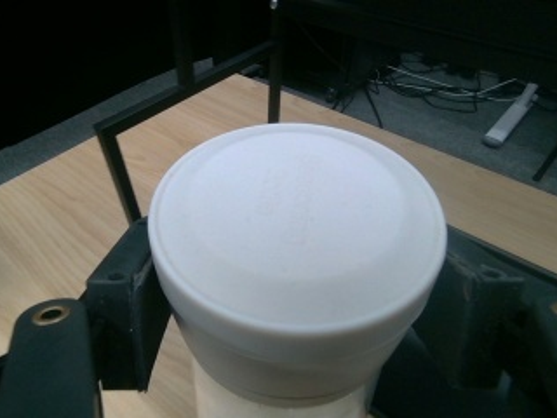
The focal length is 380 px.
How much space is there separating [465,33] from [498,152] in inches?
62.63

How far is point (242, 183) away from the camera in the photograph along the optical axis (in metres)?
0.07

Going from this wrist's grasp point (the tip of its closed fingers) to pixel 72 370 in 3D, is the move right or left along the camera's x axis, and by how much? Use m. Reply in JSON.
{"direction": "left", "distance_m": 0.027}

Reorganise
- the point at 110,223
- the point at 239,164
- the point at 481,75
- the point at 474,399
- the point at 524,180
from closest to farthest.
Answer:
the point at 239,164 → the point at 474,399 → the point at 110,223 → the point at 524,180 → the point at 481,75

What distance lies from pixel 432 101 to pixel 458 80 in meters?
0.27

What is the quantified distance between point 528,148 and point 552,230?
1.58 m

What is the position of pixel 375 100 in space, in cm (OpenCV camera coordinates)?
(49.0, -55.8, 198.4)

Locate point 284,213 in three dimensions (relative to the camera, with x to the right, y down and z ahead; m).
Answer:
(0.001, 0.001, 0.063)

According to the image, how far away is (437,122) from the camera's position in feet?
6.10

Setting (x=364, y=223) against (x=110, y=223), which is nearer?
(x=364, y=223)

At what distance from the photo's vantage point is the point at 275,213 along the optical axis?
6.3cm

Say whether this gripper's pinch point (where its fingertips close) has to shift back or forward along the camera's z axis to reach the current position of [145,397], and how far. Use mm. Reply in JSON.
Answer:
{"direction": "forward", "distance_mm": 137}

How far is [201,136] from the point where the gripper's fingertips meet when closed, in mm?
390

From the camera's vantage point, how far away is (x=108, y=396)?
0.816 feet

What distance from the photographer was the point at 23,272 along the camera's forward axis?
30.9 cm

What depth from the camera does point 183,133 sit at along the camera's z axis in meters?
0.48

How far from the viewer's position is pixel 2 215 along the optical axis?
35.4 centimetres

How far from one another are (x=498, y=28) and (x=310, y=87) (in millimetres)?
1737

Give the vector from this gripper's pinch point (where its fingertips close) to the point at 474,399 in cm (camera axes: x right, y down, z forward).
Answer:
(12.8, 11.8, 14.5)

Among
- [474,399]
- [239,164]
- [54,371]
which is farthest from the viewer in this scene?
[474,399]

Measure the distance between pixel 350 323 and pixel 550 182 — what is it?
1823 mm

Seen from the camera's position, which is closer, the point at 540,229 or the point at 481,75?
the point at 540,229

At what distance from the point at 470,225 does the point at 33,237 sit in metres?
0.42

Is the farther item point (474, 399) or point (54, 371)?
point (474, 399)

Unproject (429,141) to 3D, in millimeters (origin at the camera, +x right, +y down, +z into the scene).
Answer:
(663, -298, 1736)

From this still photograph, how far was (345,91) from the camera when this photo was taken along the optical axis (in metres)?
1.93

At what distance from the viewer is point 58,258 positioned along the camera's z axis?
324 millimetres
